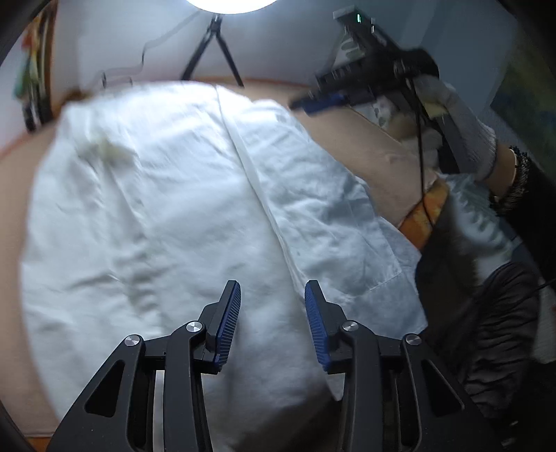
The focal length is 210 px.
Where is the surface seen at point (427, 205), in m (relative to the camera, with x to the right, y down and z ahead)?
(0.269, -0.042, 0.302)

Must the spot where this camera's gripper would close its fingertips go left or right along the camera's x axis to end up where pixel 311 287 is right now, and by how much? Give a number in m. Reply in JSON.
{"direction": "right", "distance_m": 0.021}

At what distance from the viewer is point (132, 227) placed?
0.439ft

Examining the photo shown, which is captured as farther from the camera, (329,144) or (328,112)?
(328,112)

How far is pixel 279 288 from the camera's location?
5.53 inches

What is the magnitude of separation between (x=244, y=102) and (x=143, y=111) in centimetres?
16.3

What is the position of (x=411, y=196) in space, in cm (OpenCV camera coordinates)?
(23.0, -5.6, 30.0)

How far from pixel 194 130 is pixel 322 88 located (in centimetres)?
15.9

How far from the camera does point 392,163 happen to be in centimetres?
36.7

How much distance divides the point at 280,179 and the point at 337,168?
7.1cm

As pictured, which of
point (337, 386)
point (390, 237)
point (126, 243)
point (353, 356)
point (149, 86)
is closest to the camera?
point (353, 356)

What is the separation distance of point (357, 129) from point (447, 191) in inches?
11.57

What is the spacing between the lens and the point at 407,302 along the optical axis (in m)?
0.152

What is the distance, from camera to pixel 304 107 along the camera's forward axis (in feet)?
0.748

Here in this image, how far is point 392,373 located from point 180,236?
152 millimetres

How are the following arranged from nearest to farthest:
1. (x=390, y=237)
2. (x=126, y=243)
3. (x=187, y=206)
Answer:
1. (x=126, y=243)
2. (x=187, y=206)
3. (x=390, y=237)

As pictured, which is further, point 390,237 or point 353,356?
point 390,237

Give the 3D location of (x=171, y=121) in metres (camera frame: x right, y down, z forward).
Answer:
(-0.138, -0.146, 0.236)

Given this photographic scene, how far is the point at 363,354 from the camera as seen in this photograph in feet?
0.198

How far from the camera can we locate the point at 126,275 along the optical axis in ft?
0.367

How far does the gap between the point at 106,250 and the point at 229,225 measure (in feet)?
0.321

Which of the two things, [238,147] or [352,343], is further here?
[238,147]

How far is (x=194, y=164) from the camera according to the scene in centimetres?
19.6

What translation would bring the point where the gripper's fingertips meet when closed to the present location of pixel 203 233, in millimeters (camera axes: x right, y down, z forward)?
(-51, -32, 20)

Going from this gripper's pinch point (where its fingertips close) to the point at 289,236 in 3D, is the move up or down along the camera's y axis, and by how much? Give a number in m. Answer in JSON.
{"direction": "up", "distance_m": 0.030}

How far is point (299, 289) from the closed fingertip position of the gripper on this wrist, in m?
0.022

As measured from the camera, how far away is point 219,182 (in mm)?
187
